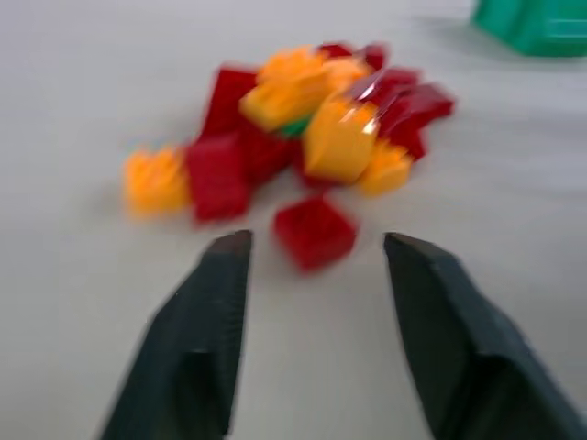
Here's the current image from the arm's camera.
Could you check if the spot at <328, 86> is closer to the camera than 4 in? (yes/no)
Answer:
no
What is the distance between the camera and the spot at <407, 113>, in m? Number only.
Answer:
0.22
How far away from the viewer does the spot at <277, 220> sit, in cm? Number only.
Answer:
17
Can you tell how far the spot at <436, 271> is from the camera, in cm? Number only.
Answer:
7
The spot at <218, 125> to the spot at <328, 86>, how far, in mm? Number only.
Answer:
68
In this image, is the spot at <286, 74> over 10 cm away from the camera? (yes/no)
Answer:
yes
